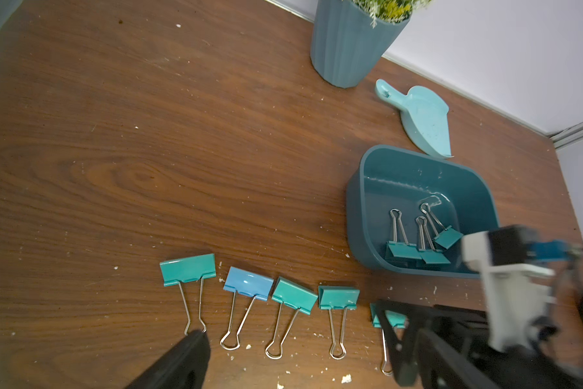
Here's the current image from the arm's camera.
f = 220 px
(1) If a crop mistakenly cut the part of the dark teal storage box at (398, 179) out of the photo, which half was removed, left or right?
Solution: Right.
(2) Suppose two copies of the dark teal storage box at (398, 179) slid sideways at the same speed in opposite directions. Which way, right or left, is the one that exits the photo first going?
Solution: Right.
